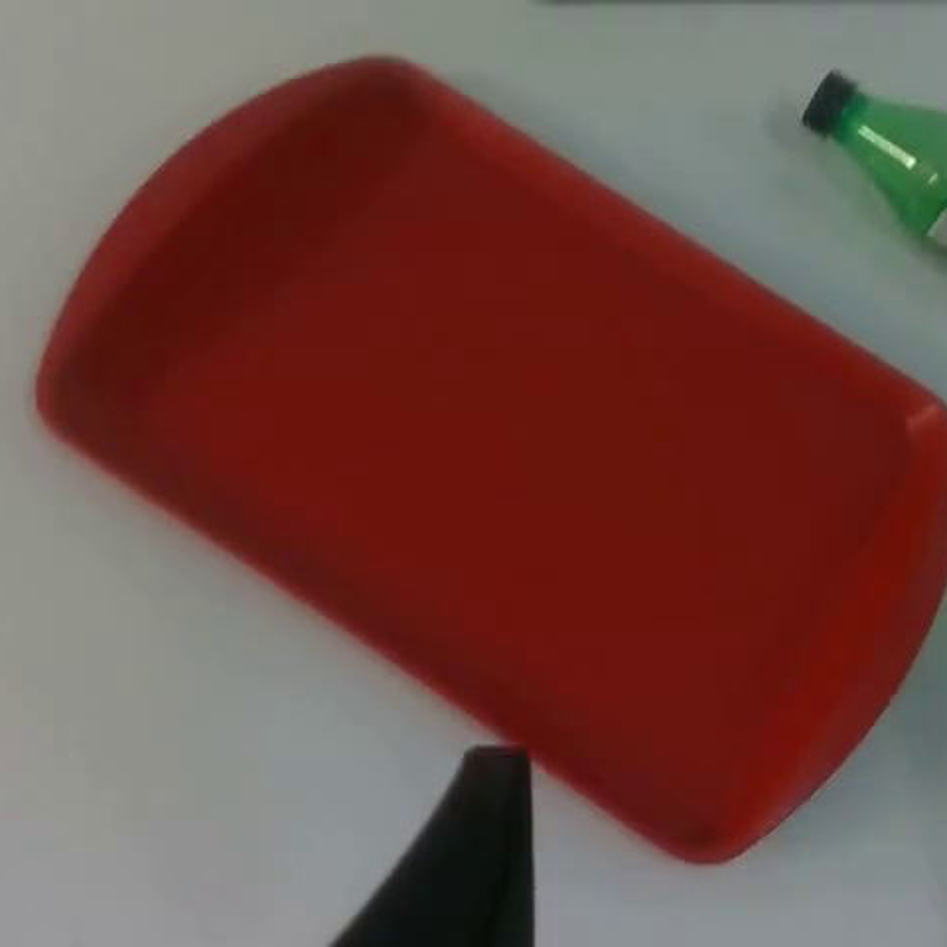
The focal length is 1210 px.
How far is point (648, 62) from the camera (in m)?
0.651
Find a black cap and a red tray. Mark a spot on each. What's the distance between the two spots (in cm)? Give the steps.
Black cap: pixel (837, 89), depth ~ 61.1 cm
Red tray: pixel (573, 468), depth ~ 53.8 cm
Offset across the image ~ 23.3 cm
Depth offset = 61.1 - 53.8 = 7.3 cm
Straight-line distance = sqrt(offset across the image**2 + depth offset**2) = sqrt(23.3**2 + 7.3**2) = 24.4 cm
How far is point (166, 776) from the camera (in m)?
0.454
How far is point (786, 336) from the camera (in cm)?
58.3
